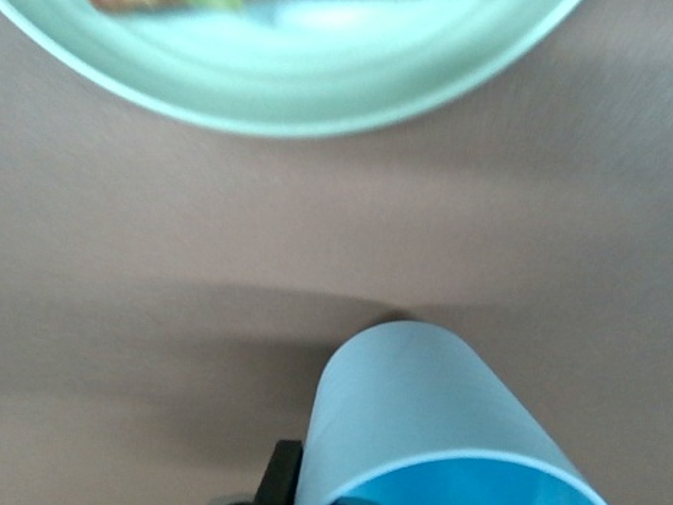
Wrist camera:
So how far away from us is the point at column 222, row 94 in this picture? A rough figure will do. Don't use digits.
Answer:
one hundred sixty-four millimetres
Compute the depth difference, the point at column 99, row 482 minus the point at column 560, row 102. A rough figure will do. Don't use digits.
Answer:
forty-two millimetres
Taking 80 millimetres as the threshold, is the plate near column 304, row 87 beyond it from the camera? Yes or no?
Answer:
yes
